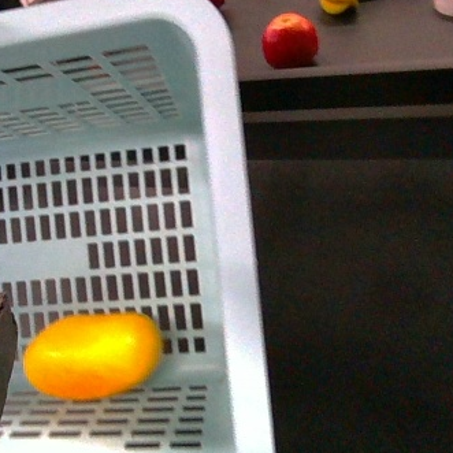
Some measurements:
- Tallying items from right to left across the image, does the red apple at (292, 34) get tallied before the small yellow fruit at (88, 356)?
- yes
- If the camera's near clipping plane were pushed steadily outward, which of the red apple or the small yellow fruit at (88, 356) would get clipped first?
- the small yellow fruit
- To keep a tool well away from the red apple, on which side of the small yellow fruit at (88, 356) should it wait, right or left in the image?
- left
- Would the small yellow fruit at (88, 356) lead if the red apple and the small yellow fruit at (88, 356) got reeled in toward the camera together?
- yes
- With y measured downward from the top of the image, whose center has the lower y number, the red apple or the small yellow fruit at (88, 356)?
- the red apple
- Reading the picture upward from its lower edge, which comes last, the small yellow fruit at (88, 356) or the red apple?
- the red apple
